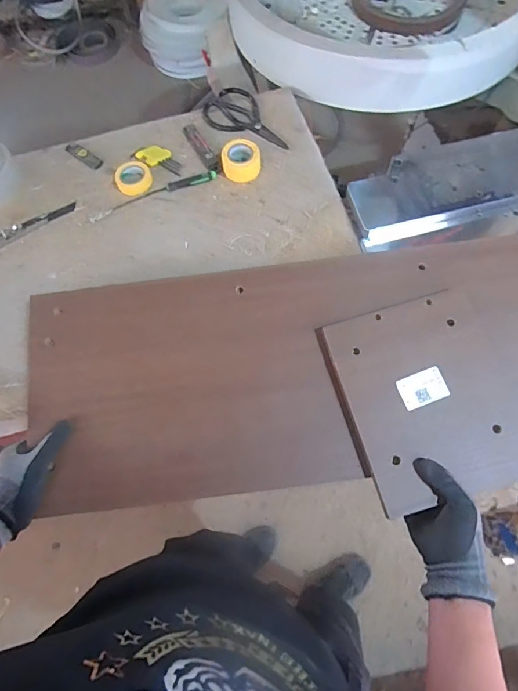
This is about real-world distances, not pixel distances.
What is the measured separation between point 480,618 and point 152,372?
475mm

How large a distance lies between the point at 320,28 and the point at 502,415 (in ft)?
2.760

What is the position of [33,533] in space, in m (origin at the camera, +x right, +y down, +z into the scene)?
(-0.728, 0.606, 1.342)

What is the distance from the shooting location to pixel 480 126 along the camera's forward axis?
3.592 feet

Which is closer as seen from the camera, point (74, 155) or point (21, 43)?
point (74, 155)

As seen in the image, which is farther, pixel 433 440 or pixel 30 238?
pixel 30 238

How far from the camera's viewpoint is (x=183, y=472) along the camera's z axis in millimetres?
543

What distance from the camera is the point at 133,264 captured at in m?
0.686

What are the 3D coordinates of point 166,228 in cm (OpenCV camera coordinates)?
(-15.9, -20.2, 71.9)

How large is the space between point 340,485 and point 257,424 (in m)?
1.001

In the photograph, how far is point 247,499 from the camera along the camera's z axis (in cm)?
146.8

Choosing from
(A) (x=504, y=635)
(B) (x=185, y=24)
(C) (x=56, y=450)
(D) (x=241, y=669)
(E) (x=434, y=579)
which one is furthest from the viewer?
(B) (x=185, y=24)

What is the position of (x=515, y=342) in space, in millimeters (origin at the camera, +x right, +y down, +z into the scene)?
(344, -5, 556)

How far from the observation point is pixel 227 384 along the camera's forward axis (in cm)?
57.6

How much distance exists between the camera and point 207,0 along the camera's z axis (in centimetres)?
197.7

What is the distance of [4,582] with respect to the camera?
129.0 cm

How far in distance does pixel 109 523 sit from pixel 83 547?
0.357ft

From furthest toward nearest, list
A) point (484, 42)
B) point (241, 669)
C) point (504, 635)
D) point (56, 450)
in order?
point (504, 635) → point (484, 42) → point (56, 450) → point (241, 669)

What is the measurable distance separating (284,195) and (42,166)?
0.448 m

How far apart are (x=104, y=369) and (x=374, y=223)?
0.485 m

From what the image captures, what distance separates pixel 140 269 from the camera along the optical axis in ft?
2.234

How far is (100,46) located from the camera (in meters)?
2.203
